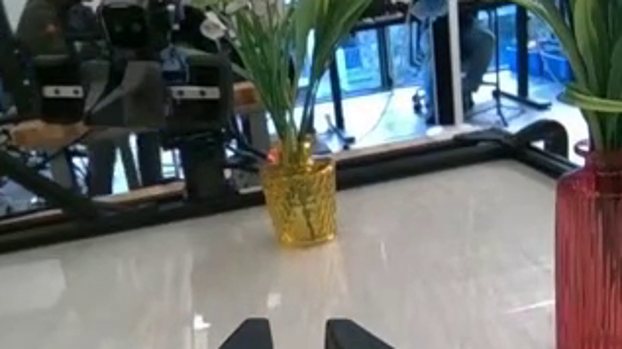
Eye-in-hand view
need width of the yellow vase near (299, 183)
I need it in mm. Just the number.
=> 59
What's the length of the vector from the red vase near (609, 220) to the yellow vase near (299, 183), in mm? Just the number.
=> 271
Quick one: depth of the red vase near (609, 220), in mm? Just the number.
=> 320
